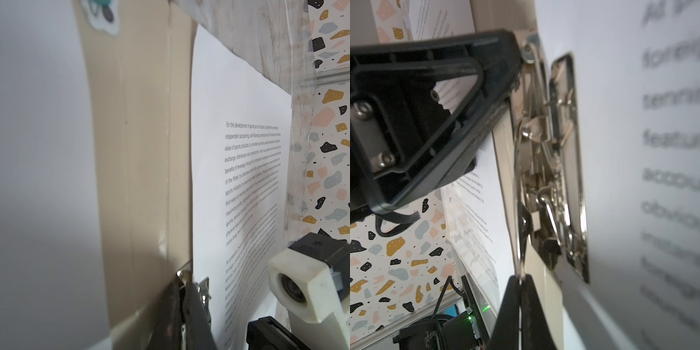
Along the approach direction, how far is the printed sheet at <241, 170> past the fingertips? Roughly 0.074m
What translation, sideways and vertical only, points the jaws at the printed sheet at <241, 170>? Right 0.045m; up 0.030m
